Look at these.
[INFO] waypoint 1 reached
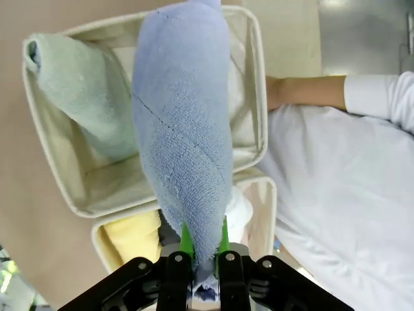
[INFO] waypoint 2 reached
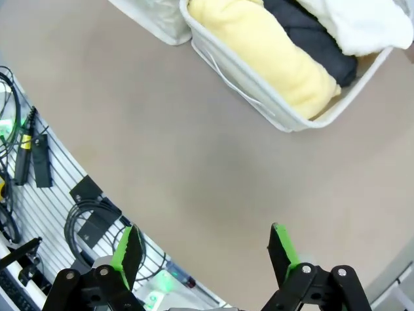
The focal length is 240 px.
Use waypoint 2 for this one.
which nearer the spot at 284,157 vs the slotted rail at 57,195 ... The spot at 284,157
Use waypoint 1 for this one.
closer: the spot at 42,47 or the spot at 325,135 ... The spot at 42,47
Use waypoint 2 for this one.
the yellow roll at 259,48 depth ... 25.6 centimeters
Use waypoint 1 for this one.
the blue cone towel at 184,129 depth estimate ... 14.9 centimeters
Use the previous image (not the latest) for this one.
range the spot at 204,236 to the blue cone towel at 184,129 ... 6.6 centimeters
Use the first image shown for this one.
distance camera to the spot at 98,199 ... 28.9 centimeters
